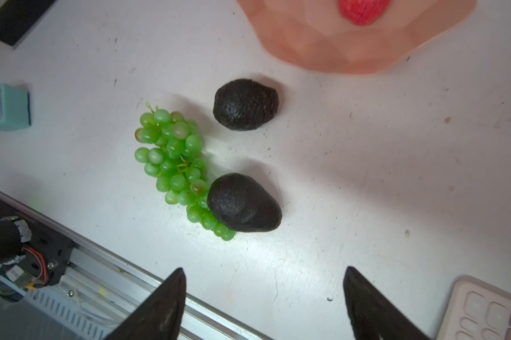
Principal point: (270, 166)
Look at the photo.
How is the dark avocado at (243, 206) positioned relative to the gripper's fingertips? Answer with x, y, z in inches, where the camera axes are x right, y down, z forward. -0.8, -0.5, 4.3
